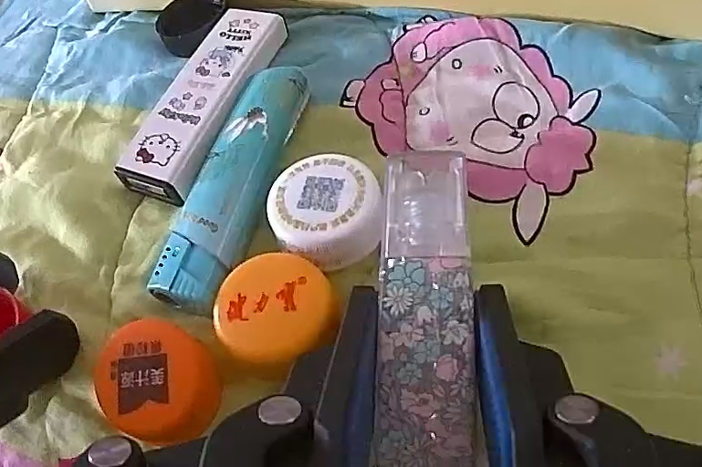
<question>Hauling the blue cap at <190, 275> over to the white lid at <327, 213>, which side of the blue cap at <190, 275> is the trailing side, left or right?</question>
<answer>left</answer>
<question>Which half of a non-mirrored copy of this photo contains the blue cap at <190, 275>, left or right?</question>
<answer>left</answer>
